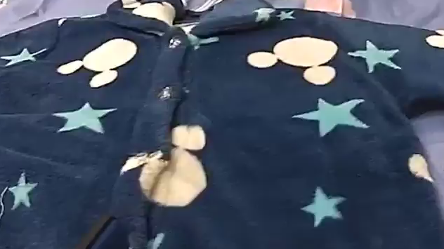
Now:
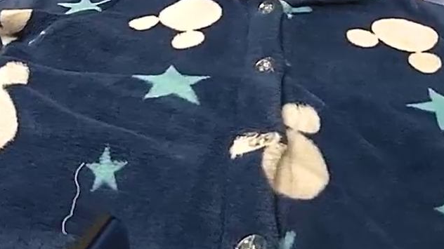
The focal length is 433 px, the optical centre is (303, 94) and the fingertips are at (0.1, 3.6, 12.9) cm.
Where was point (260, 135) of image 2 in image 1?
[148, 154]
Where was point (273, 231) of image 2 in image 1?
[142, 232]
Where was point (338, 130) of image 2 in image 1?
[222, 145]
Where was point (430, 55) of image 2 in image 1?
[325, 68]
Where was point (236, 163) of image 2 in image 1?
[122, 178]
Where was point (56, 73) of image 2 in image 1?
out of view
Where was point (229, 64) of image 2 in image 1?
[133, 96]
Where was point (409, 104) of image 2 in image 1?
[295, 115]
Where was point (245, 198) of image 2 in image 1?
[121, 207]
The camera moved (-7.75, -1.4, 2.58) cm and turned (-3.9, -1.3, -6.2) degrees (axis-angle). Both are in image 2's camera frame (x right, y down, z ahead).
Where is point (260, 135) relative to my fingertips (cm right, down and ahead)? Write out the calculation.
Same point in image 1: (148, 154)
Lens distortion: too large to triangulate
Estimated depth ≈ 26.4 cm
Right of the camera = (x - centre x) × depth / focal length = (260 - 303) × 26.4 / 433 = -2.6 cm
Down from the camera = (y - centre y) × depth / focal length = (135 - 94) × 26.4 / 433 = 2.5 cm
Offset = (right, down, depth) - fingertips = (-2.6, 2.5, 26.4) - (0.1, 3.6, 12.9) = (-2.7, -1.1, 13.5) cm
Would closing now pinch that exact spot? no
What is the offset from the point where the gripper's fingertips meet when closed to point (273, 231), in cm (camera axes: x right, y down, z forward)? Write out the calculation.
Same point in image 1: (142, 232)
Lens distortion: too large to triangulate
Estimated depth ≈ 20.1 cm
Right of the camera ≈ -1.5 cm
Down from the camera ≈ 6.6 cm
Offset = (right, down, depth) - fingertips = (-1.5, 6.6, 20.1) - (0.1, 3.6, 12.9) = (-1.6, 3.0, 7.2) cm
Would closing now pinch that exact spot? no
